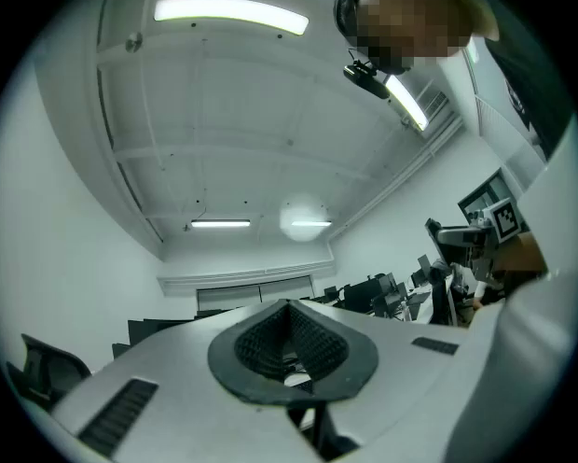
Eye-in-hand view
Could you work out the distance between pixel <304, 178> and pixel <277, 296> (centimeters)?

368.9 centimeters.

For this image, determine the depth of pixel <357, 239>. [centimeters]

433.2 centimeters.

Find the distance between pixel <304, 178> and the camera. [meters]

3.119 meters.

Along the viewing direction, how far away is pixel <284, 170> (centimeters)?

279.7 centimeters.

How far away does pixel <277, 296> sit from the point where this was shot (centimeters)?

441.2 centimeters.

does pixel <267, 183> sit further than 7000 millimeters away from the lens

No.

